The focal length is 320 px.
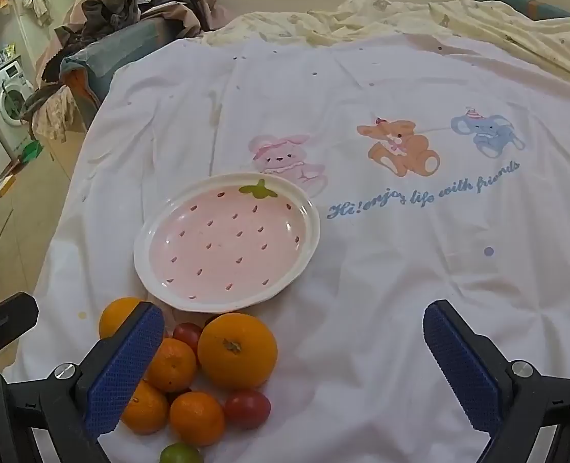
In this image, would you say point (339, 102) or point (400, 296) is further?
point (339, 102)

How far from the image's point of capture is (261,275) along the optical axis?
30.5 cm

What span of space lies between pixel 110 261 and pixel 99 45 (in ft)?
1.59

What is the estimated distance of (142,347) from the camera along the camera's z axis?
0.09 meters

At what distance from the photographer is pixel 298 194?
353mm

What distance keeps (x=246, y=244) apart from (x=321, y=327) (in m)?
0.13

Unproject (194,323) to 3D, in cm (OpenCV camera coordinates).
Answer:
(-8.4, 8.6, 27.6)

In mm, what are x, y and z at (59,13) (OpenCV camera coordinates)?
(-2200, -2030, 1871)

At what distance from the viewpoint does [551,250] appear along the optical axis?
0.24 m

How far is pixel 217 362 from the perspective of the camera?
8.28 inches

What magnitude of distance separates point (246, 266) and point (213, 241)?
57mm

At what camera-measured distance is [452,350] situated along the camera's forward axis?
3.23 inches

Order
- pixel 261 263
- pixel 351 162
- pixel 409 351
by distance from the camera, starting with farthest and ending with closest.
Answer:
pixel 351 162 → pixel 261 263 → pixel 409 351

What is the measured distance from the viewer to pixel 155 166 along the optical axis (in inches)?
17.12

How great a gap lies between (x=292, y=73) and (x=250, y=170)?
12.98 inches

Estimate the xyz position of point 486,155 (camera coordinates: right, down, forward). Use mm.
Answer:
(275, -101, 358)

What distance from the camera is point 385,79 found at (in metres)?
0.55

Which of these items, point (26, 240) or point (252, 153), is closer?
point (252, 153)

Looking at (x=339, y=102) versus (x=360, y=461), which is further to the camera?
(x=339, y=102)

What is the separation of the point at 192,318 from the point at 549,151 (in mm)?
513

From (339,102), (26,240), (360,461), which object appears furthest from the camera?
(26,240)

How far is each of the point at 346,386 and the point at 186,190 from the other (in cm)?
29.0

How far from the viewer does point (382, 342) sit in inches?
8.92
